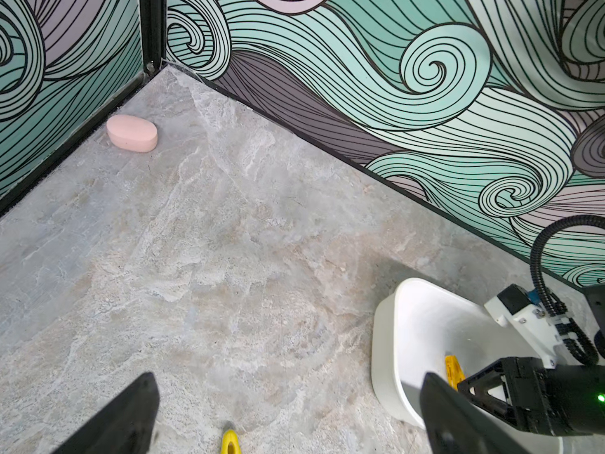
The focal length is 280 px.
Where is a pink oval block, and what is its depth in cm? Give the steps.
Pixel: (131, 132)
Edges: (127, 150), (135, 116)
Size in pixels = √((135 − 127)² + (150 − 116)²) = 35 px
Physical size ≈ 4.5 cm
Distance = focal length × physical size / size in pixels = 280 × 4.5 / 35 = 36.0 cm
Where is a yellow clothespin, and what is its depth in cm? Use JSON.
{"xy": [229, 447], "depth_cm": 26.8}
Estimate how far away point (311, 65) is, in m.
0.476
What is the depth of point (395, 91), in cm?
47.4
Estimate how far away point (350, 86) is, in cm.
48.4
